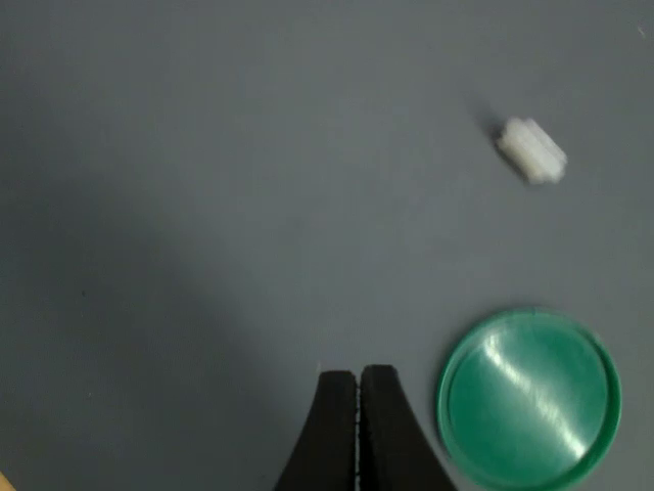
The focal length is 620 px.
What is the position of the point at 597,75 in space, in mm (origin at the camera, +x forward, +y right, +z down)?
(294, 127, -80)

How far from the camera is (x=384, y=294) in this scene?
294 mm

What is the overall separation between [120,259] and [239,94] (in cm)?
9.4

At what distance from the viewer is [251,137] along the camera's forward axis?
11.39 inches

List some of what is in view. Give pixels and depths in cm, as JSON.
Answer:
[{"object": "white terminal", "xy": [532, 151], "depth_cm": 27.3}, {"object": "green lid", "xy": [528, 396], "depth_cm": 29.6}]

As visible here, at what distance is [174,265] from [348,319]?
86 mm

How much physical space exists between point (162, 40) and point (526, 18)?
0.553ft

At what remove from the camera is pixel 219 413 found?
29.4cm

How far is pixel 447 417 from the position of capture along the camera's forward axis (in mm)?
294

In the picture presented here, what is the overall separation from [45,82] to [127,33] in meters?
0.043

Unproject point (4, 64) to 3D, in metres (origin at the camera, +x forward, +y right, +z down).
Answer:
(0.284, -0.146, -0.082)

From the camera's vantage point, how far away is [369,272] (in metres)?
0.294

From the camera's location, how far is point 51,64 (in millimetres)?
285

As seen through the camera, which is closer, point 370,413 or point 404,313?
point 370,413

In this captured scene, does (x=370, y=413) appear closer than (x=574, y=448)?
Yes

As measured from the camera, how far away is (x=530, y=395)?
0.296 m

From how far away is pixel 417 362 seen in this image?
29.6 centimetres
